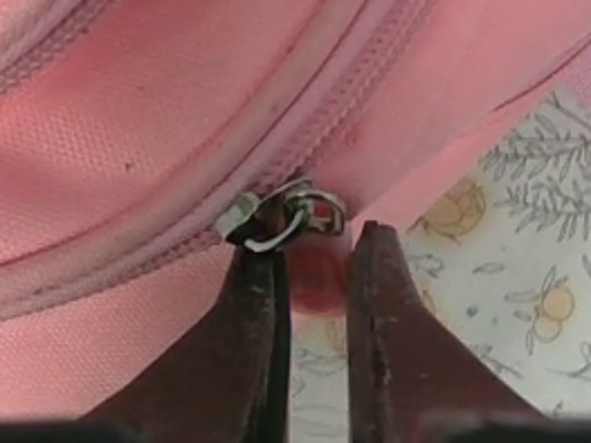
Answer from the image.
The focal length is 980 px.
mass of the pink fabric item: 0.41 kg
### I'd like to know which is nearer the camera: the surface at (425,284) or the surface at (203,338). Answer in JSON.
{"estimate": "surface at (203,338)"}

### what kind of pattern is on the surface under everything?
it's a pale surface printed with leafy sprigs and round yellowish shapes.

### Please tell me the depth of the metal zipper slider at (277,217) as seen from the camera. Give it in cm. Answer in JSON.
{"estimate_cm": 12.7}

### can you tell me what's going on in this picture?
a dark two-fingered gripper is right by the metal zip pull on a pink fabric bag, which is lying on a pale leaf-patterned surface.

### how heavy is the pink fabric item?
the pink fabric item has a mass of 0.41 kg.

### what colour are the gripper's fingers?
black or very dark grey

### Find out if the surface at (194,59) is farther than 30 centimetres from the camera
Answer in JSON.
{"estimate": false}

